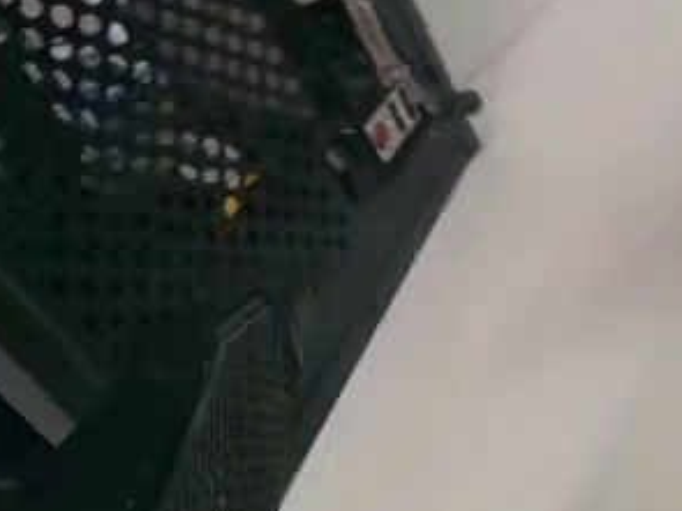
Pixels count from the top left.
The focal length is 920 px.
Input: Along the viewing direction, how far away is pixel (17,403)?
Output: 8.0 in
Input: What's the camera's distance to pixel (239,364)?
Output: 3.4 in
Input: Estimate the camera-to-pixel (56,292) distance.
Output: 8.0 in
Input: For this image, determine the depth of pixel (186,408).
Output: 3.0 in
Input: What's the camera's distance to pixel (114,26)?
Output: 8.8 in
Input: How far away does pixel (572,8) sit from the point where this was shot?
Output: 15.9 in
